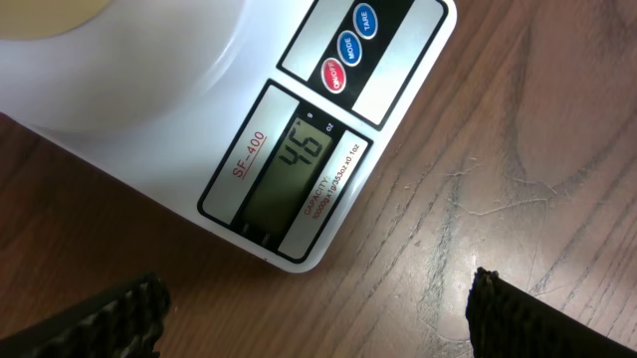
<question>Looking at the display at 271,212, how wide is it? Tell me briefly.</question>
<answer>To fit around the display at 271,212, the fingers should spread 20 millimetres.</answer>
<question>How long would the display at 271,212 be if I held it up to a ruler? Tell me briefly.</question>
<answer>Along its longest axis, the display at 271,212 measures 53 millimetres.</answer>
